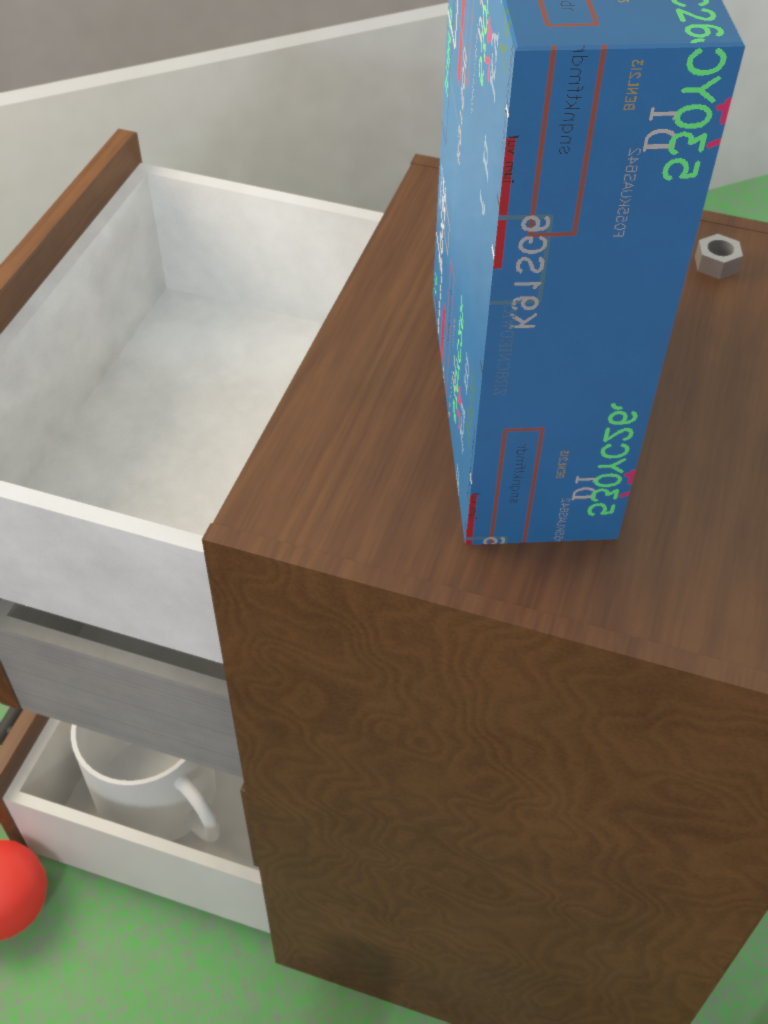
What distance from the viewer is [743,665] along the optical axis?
16.56 inches

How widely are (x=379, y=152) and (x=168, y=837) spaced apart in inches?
27.48

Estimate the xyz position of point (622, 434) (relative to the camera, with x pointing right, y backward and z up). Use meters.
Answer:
(0.084, -0.411, 0.027)

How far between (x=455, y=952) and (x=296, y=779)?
18.5 cm

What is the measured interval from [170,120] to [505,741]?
76.4cm

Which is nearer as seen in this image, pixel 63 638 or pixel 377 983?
pixel 63 638

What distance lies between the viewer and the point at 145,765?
0.894 meters

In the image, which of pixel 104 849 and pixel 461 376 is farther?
pixel 104 849

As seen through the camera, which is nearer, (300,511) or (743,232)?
(300,511)

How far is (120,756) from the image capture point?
35.38 inches

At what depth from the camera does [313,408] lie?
0.502 m

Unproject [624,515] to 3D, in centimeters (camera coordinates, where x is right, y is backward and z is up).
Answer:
(9.6, -46.5, -0.1)

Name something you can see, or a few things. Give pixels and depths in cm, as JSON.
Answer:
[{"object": "box", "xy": [567, 243], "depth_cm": 34.6}]

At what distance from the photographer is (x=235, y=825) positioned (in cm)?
86.8

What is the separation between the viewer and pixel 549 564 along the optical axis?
0.449 metres

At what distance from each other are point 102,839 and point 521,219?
0.589 meters

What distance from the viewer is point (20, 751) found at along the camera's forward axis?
2.623 feet

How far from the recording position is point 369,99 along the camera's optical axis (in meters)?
1.129
